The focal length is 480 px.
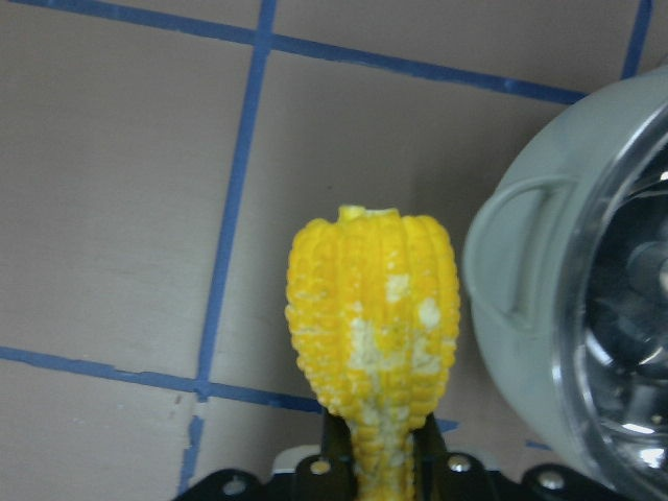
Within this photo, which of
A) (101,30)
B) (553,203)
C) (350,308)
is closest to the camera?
(350,308)

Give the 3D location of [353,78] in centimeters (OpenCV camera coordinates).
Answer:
(1.1, -11.6, 32.4)

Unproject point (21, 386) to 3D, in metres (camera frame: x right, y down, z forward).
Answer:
(-0.221, 0.094, 0.338)

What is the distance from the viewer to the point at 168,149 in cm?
32.6

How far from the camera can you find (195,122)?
32.5 cm

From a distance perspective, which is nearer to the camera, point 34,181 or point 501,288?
point 501,288

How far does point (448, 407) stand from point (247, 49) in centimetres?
28.3

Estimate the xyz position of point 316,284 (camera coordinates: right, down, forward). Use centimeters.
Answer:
(-0.5, 0.9, 13.1)

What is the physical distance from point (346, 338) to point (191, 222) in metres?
0.231

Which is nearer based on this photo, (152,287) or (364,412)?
(364,412)

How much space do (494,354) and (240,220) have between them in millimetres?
183

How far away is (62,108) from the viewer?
1.056 ft

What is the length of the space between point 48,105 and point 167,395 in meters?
0.212

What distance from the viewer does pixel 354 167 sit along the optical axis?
329mm

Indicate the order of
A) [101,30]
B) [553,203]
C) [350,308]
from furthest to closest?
1. [101,30]
2. [553,203]
3. [350,308]

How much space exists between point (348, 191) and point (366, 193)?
0.042 ft

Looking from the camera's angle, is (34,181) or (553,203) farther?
(34,181)

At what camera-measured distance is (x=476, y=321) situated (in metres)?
0.271

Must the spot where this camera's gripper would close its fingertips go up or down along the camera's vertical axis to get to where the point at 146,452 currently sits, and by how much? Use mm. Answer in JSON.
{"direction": "down", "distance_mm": 85}

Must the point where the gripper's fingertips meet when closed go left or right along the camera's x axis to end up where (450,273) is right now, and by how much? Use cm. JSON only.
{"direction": "right", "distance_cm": 2.0}

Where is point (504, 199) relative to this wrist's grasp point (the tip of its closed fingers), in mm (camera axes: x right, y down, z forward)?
(60, -80, 50)

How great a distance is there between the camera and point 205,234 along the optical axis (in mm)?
331

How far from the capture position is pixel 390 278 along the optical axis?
127 mm

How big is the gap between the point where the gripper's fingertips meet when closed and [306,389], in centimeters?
19.0

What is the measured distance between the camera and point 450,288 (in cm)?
13.5

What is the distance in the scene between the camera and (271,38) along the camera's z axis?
0.321 metres

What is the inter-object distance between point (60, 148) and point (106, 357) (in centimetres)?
14.6
